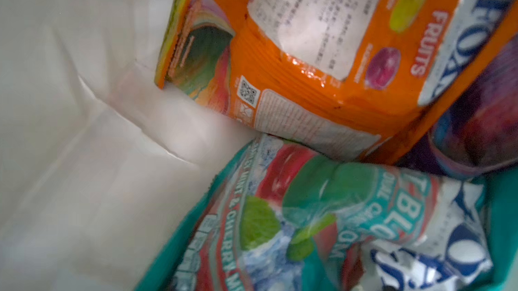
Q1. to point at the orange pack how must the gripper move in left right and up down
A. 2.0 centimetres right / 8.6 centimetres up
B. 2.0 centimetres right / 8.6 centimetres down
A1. A

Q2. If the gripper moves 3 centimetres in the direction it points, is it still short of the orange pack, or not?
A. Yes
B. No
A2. A

